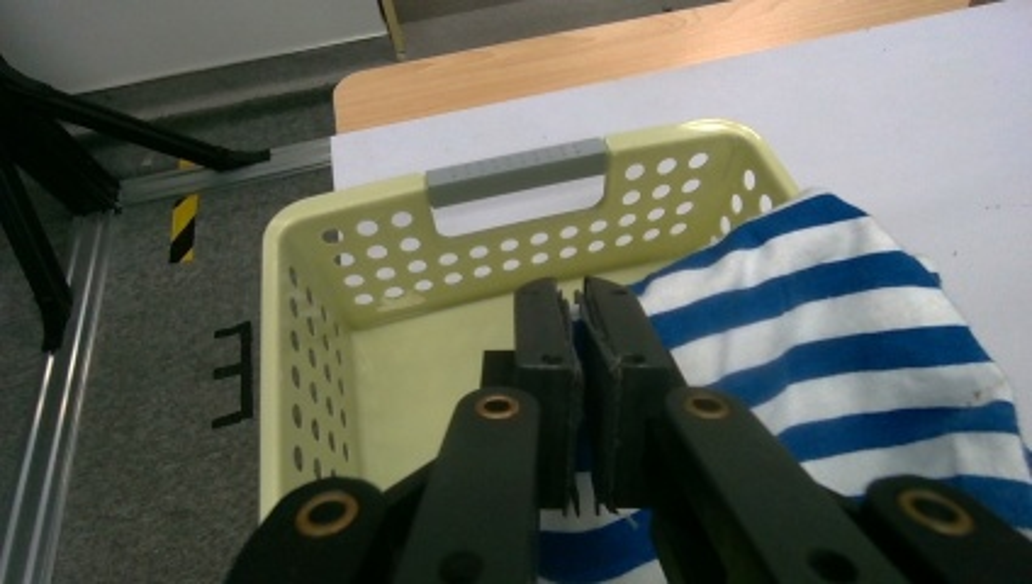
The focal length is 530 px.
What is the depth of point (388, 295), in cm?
26.2
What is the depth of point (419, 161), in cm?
33.9
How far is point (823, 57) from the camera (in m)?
0.38
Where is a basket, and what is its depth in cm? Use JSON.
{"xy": [385, 290], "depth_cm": 26.0}
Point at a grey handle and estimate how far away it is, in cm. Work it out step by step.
Position in the image: (461, 183)
Opposite edges: (429, 189), (606, 154)
Size in pixels = √((606 - 429)² + (189 - 154)²) = 180 px
Real size ≈ 7.7 cm
Distance = focal length · real size / size in pixels = 530 · 7.7 / 180 = 22.7 cm
